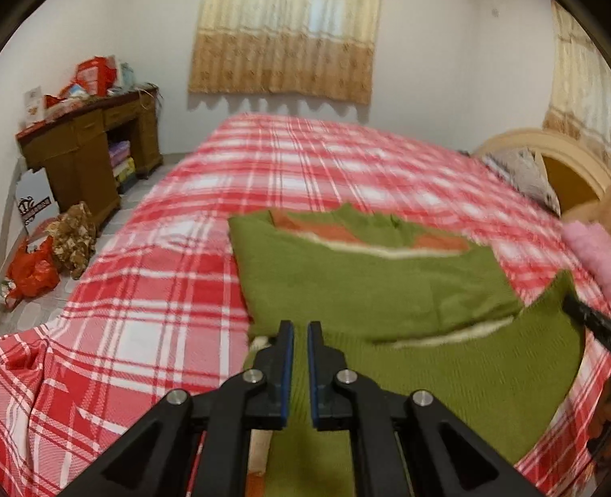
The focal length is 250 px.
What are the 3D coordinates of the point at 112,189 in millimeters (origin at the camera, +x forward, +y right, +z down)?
(1188, -1225, -404)

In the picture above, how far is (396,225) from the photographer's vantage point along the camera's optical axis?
0.39m

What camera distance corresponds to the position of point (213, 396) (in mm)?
63

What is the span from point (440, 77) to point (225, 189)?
94.99 inches

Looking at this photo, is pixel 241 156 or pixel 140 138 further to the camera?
pixel 140 138

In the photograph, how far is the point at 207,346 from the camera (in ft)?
0.59

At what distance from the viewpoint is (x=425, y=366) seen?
194mm

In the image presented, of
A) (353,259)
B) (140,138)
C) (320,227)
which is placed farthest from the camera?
(140,138)

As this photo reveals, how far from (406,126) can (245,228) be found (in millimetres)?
2277

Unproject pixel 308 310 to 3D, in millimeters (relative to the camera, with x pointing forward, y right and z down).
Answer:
(209, 3, 53)

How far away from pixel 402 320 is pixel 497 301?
17.1 centimetres

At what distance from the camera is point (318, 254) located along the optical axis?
27.3cm

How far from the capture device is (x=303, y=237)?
298 millimetres

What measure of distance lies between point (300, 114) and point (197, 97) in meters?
0.91

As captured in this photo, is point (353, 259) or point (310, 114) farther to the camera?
point (310, 114)

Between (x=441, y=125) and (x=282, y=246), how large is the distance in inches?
97.69

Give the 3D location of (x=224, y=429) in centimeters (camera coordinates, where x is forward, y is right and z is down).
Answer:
(4.6, -2.0, 4.4)

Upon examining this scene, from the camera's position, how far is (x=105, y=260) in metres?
0.25

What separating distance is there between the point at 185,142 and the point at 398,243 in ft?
7.11

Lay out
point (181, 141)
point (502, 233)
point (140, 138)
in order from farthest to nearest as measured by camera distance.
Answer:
point (181, 141) → point (140, 138) → point (502, 233)

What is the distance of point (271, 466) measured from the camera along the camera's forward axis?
4.33 inches

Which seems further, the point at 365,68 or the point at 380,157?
the point at 365,68

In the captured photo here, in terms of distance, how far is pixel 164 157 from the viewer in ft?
6.25
